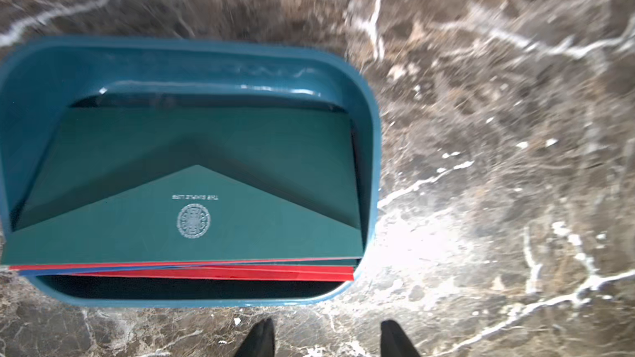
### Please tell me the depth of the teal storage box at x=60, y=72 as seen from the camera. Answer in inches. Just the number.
7.4

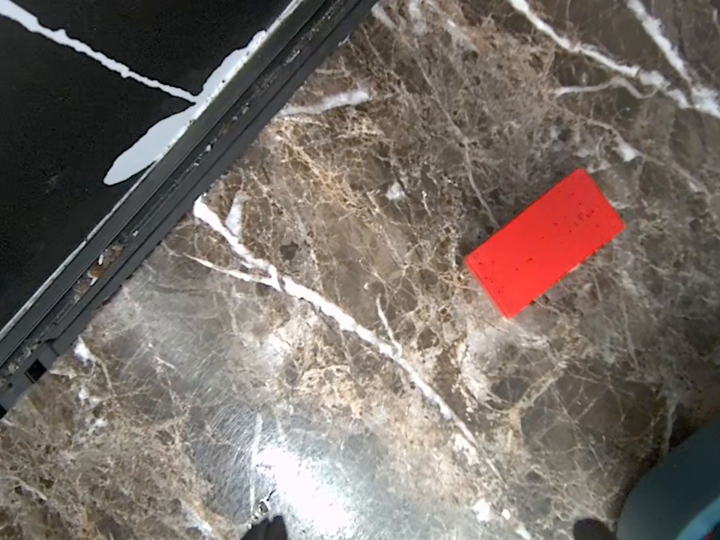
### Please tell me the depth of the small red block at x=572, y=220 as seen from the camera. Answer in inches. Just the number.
7.8

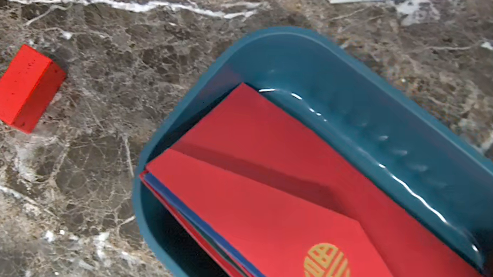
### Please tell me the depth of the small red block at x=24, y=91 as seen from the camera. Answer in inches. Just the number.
11.1

